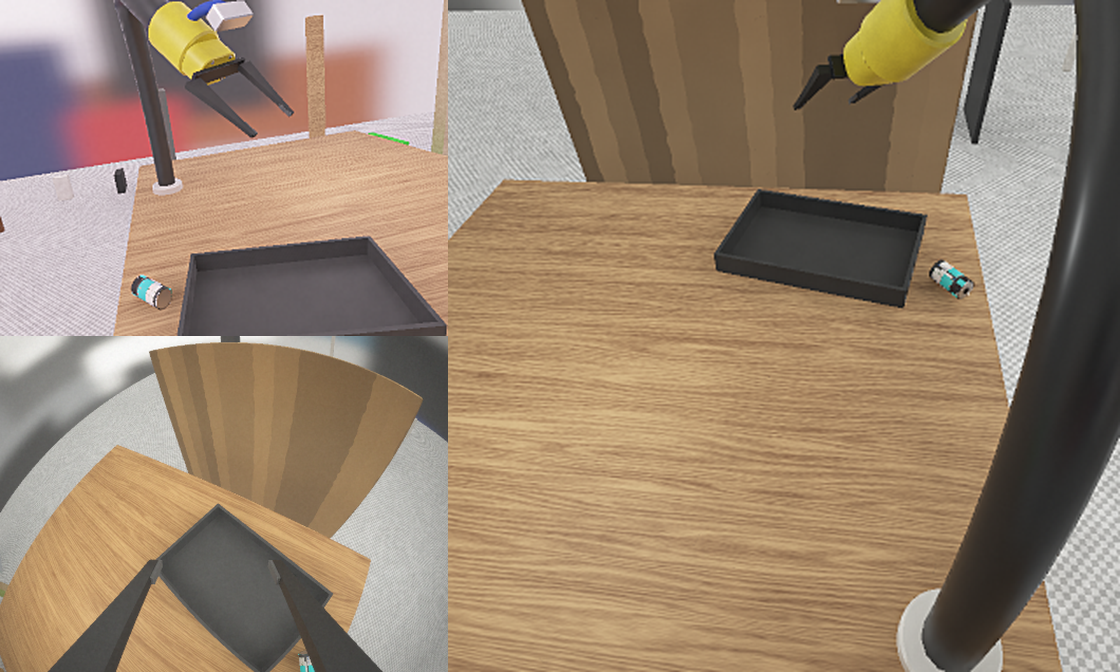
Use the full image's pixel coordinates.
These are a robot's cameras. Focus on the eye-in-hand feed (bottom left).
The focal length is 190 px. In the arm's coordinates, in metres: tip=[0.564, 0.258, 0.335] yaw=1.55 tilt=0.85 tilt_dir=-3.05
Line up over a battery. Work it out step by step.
Battery: pixel (307, 668)
Where the gripper would land, going straight down: (232, 597)
Offset right in the image ≈ 0.131 m
Offset up in the image ≈ -0.153 m
Image right, in the arm's axes = (cos(yaw), sin(yaw)) = (cos(1.55), sin(1.55)) = (0.021, 1.000)
Image up, in the arm's axes = (-sin(yaw), cos(yaw)) = (-1.000, 0.021)
Move = offset right × image right + offset up × image up = 0.131 × (0.021, 1.000) + (-0.153) × (-1.000, 0.021) = (0.156, 0.128) m
Goal = tip + move = (0.564, 0.258) + (0.156, 0.128) = (0.720, 0.386) m
Length of the move = √(0.156² + 0.128²) = 0.202 m
Lined up before the move (within 0.02 m)? 0.202 ≥ 0.02, so no
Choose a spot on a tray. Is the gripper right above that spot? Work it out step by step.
Tray: pixel (236, 588)
Where the gripper would land, going straight down: (232, 597)
Offset right in the image ≈ 0.008 m
Offset up in the image ≈ 0.017 m
Image right, in the arm's axes = (cos(yaw), sin(yaw)) = (cos(1.55), sin(1.55)) = (0.021, 1.000)
Image up, in the arm's axes = (-sin(yaw), cos(yaw)) = (-1.000, 0.021)
Move = offset right × image right + offset up × image up = 0.008 × (0.021, 1.000) + 0.017 × (-1.000, 0.021) = (-0.017, 0.008) m
Goal = tip + move = (0.564, 0.258) + (-0.017, 0.008) = (0.547, 0.266) m
Length of the move = √((-0.017)² + 0.008²) = 0.019 m
Lined up (within 0.02 m)? 0.019 < 0.02, so yes
